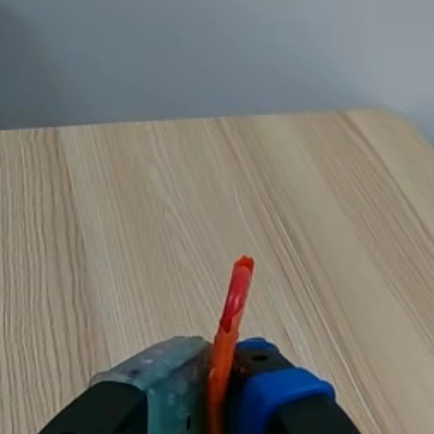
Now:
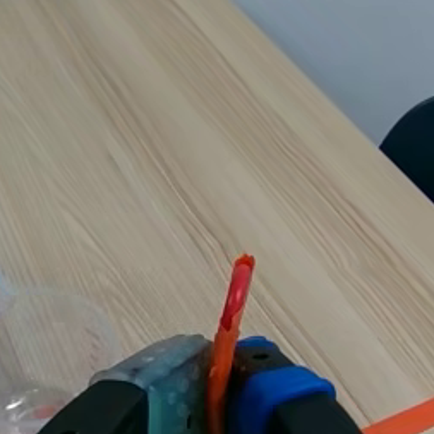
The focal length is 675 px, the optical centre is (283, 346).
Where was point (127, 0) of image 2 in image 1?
[313, 132]
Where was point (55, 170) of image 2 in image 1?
hidden
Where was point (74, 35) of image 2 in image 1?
[256, 171]
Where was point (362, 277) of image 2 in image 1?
out of view
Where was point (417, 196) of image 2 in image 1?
out of view
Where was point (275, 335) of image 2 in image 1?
out of view
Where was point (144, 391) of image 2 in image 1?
on the gripper
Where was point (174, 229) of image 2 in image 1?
out of view
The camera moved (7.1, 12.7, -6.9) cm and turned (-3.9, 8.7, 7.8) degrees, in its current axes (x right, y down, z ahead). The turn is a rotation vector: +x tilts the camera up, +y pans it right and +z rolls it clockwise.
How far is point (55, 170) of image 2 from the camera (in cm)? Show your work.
Match in image 1: hidden, so can't triangulate
Depth by eye: about 57.8 cm
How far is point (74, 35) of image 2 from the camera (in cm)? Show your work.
Match in image 1: (256, 171)
Lens distortion: too large to triangulate
Depth by eye: about 72.2 cm
